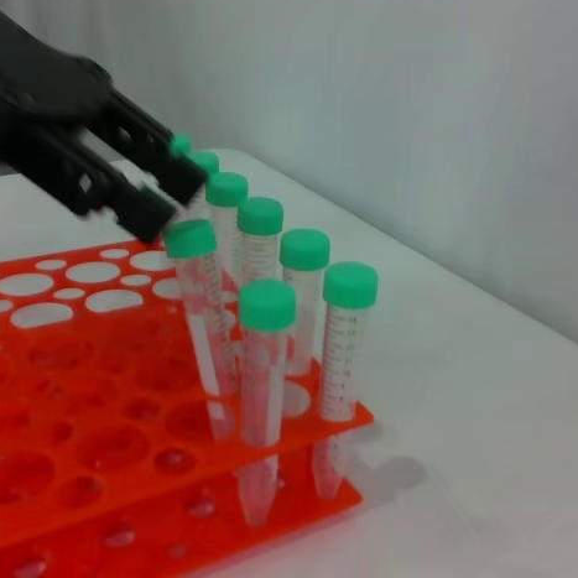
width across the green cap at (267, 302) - 2.1 centimeters
